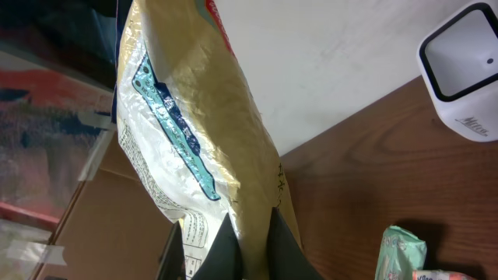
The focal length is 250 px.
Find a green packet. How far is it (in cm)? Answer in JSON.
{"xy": [403, 249], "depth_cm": 28.9}
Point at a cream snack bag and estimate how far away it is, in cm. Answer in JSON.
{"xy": [196, 143], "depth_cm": 8.5}
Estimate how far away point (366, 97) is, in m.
0.51
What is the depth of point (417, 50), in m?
0.30
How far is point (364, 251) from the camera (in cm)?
38.7
